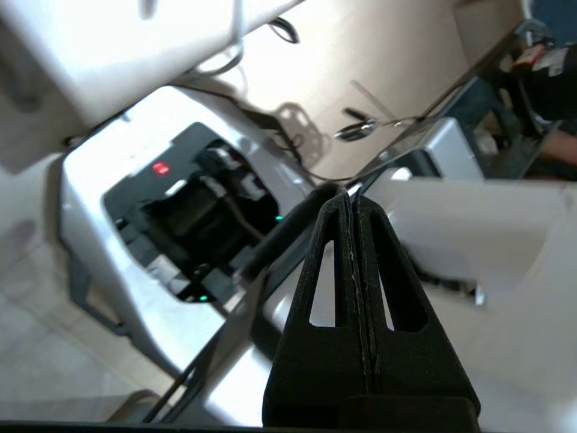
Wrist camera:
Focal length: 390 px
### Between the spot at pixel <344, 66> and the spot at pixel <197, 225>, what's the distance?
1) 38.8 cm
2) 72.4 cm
2

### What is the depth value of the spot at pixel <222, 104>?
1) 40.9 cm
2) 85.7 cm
2

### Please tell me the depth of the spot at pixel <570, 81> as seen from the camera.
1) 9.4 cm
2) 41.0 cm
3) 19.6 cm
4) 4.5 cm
2

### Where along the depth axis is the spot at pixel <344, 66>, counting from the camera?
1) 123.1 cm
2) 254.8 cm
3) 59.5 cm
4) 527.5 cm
1

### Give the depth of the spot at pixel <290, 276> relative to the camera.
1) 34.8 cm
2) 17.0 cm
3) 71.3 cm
1

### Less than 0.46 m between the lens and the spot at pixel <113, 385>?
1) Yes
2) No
2

